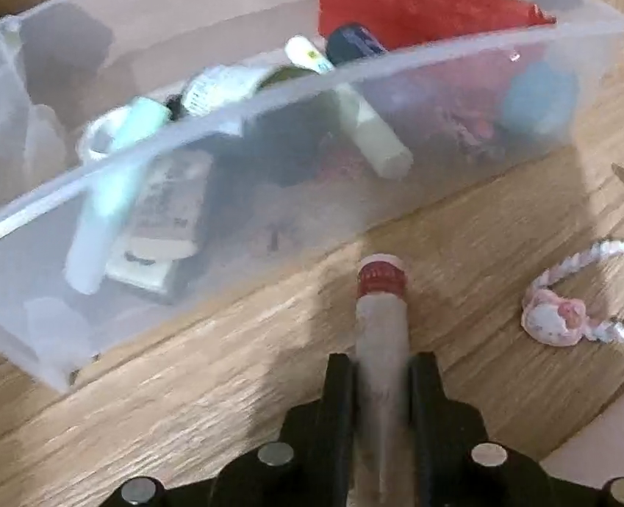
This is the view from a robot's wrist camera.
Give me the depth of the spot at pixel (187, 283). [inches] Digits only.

5.6

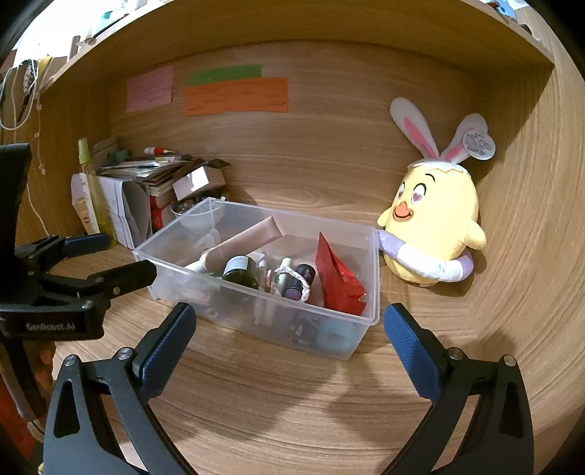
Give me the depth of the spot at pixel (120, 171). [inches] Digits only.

12.2

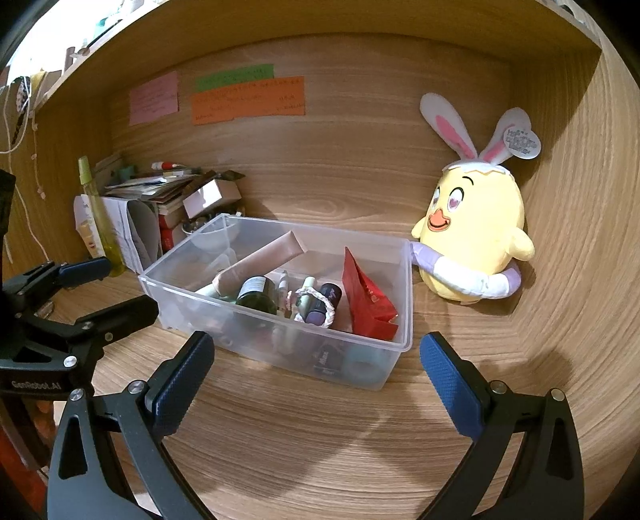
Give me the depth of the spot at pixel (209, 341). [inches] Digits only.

4.0

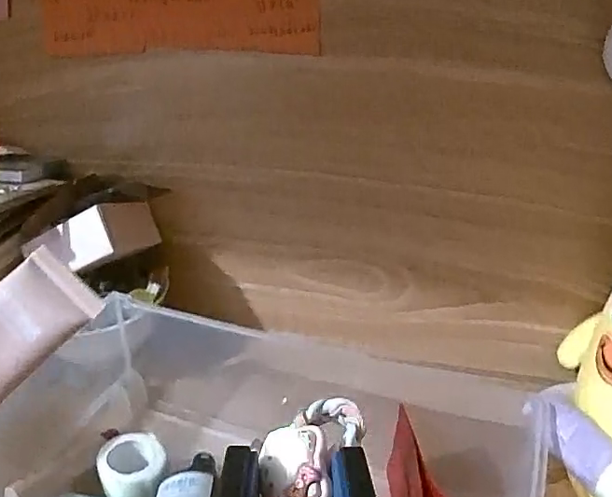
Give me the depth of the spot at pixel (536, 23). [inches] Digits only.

11.7

